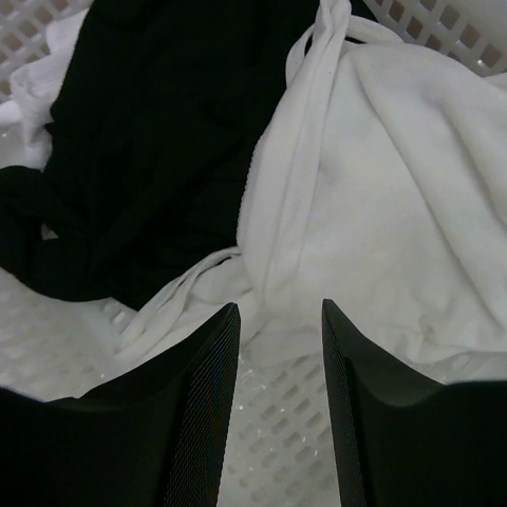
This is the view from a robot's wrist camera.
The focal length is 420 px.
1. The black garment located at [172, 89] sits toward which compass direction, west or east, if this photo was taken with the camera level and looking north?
West
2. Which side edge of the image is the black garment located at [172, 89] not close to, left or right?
Right
